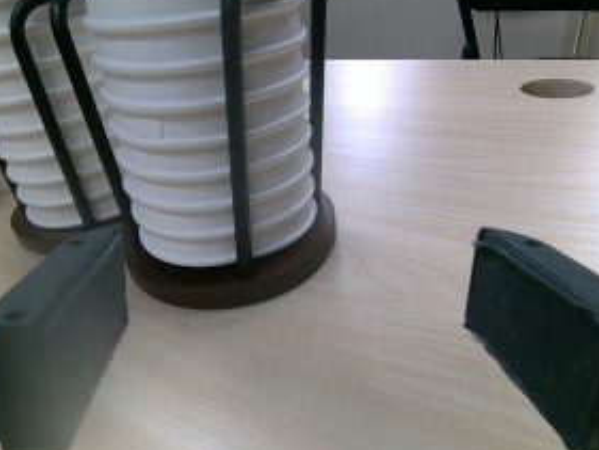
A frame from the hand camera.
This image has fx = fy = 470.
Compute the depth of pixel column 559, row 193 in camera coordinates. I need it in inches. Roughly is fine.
10 in
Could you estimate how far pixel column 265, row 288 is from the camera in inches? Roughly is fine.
8 in
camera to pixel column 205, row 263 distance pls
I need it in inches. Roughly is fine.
8 in
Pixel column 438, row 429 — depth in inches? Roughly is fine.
6 in
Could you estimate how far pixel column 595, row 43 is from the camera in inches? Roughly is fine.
53 in
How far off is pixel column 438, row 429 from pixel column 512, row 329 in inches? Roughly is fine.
3 in
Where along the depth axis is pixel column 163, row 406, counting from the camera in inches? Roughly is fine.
6 in
